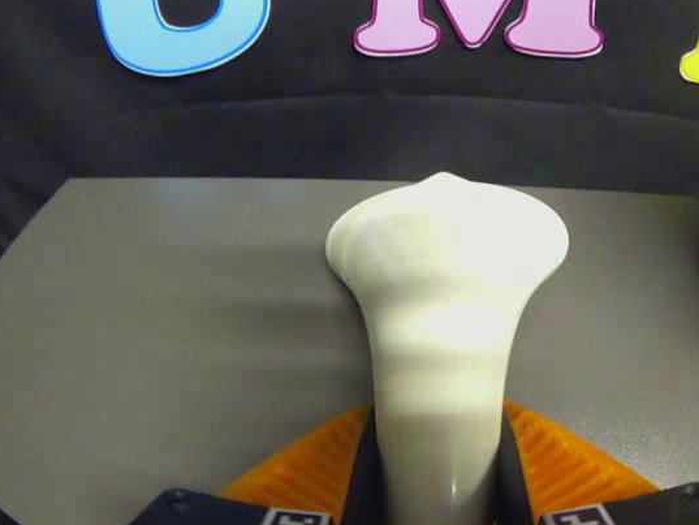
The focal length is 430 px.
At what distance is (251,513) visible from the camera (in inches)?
2.97

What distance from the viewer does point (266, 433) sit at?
16.7 cm

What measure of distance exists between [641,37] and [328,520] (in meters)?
0.715

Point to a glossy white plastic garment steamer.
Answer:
(443, 318)

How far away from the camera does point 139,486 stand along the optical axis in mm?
154

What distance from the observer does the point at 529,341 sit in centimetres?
17.3

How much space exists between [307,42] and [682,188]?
30.15 inches

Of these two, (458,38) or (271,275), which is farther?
(458,38)

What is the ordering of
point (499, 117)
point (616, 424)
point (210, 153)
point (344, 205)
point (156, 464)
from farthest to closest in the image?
point (210, 153) > point (499, 117) > point (344, 205) > point (156, 464) > point (616, 424)

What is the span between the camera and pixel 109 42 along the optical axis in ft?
1.684

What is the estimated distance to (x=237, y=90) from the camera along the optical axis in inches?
23.21

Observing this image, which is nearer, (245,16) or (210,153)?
(245,16)

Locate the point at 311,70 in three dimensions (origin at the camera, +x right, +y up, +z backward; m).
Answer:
(-0.067, 0.312, -0.559)

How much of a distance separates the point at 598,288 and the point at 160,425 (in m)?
0.225

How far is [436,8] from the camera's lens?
0.465 meters

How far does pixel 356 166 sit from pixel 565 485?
0.657 metres

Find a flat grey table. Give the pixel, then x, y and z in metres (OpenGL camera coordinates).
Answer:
[142,331], at (-0.114, -0.044, -0.209)

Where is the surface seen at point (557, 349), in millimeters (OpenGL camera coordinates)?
(89, -46, -168)

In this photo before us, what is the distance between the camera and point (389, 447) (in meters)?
0.119
